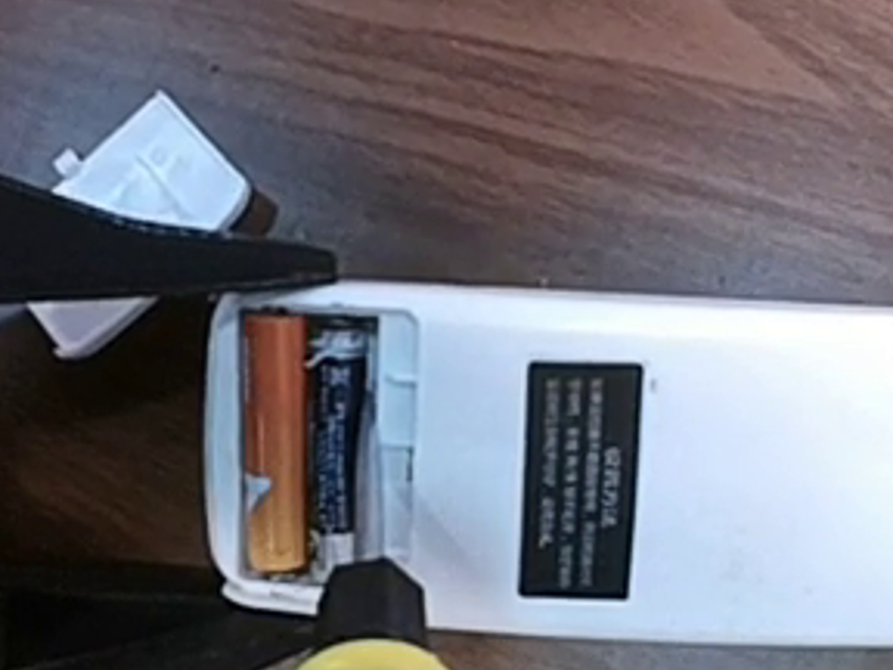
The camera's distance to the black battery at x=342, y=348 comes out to 16.0 cm.
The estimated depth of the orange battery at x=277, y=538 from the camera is 16.2 cm.
